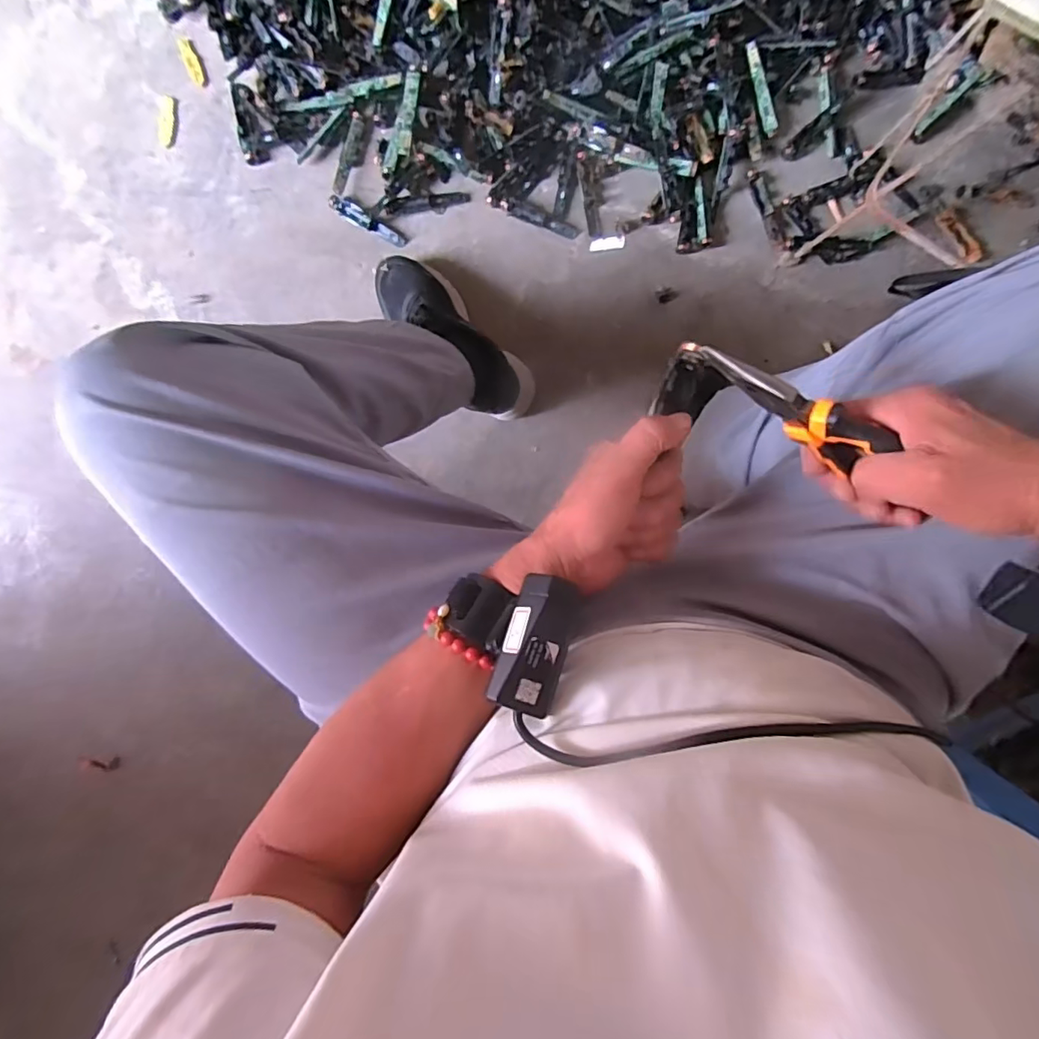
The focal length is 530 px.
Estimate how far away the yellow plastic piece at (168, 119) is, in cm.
69.0
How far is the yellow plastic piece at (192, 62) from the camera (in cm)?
68.2
